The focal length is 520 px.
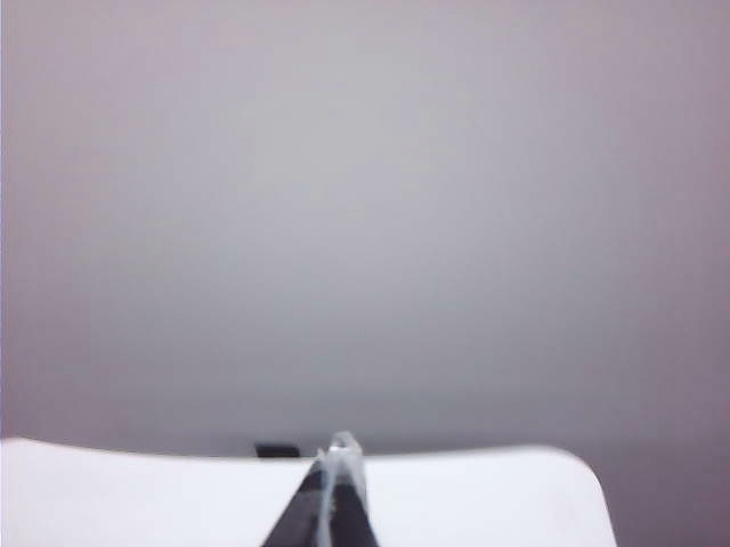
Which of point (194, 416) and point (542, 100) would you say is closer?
point (542, 100)

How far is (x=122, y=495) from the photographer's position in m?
0.533

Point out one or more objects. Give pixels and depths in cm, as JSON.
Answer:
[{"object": "desk", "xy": [147, 495], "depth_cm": 52.8}]

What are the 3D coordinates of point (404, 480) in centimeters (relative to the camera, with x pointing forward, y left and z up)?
(49.5, -3.1, -19.8)

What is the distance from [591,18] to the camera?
0.621m

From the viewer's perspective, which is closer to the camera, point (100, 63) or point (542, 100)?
point (542, 100)

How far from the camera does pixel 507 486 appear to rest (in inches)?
18.50

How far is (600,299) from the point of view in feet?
2.463

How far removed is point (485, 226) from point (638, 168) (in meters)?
0.206

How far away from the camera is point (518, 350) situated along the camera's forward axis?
812 millimetres

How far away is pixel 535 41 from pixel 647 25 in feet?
0.412

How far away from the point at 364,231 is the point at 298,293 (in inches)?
6.43

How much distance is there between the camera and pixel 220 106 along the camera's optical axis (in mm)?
769

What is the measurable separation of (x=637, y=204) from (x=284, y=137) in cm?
49.7

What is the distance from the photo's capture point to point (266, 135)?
0.770 m

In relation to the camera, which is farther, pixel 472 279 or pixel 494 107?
pixel 472 279

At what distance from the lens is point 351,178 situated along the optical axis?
76.6 centimetres

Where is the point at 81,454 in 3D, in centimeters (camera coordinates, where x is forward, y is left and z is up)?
(60.9, 33.9, -21.3)
